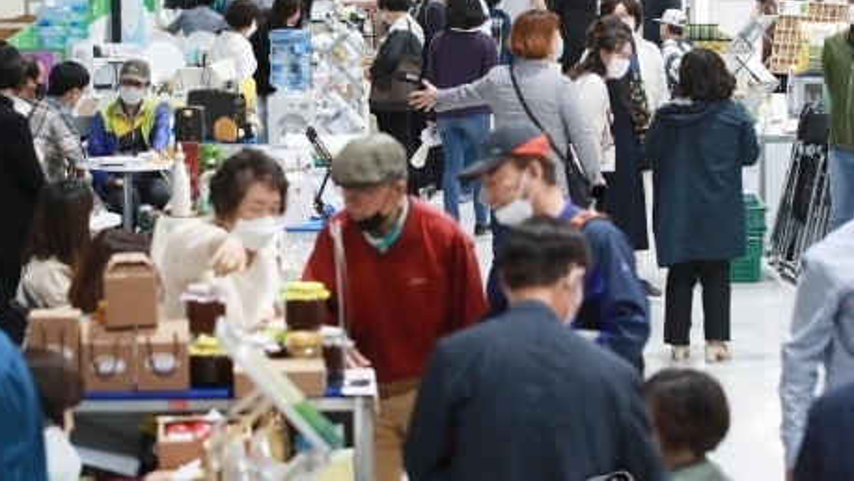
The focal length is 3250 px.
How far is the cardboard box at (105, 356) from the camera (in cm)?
799.7
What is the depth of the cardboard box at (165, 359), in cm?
800.9
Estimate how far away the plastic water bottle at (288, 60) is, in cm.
1825.1
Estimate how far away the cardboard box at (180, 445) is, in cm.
795.1
